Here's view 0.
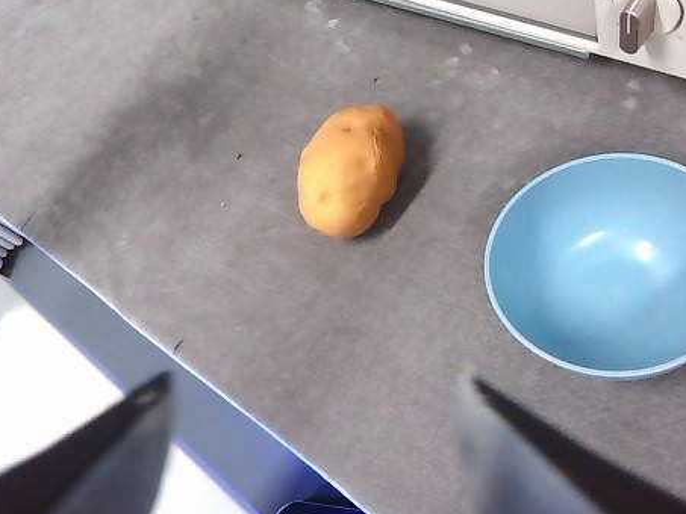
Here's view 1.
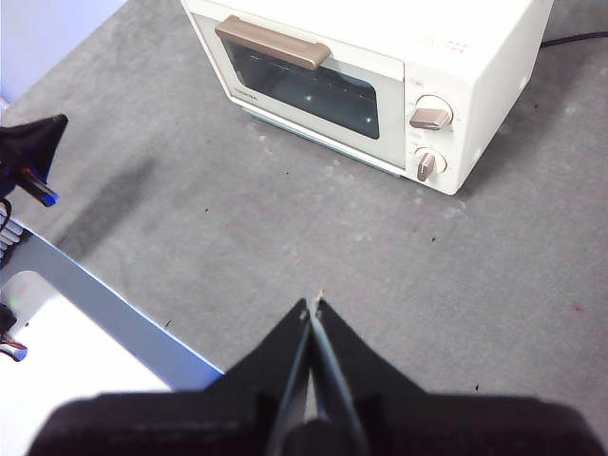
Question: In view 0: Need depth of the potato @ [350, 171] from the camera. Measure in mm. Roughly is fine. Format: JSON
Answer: {"answer_mm": 430}

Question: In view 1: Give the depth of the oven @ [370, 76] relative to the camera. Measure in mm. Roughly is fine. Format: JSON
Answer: {"answer_mm": 414}

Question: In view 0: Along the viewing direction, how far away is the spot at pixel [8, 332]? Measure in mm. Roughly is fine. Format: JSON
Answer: {"answer_mm": 547}

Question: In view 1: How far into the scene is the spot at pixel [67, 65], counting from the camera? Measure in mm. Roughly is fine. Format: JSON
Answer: {"answer_mm": 809}

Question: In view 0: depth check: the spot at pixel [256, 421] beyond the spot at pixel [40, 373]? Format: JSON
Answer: {"answer": false}

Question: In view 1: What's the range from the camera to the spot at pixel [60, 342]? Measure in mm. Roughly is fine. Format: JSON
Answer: {"answer_mm": 523}

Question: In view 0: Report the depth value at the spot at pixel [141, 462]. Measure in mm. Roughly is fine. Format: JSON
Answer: {"answer_mm": 110}

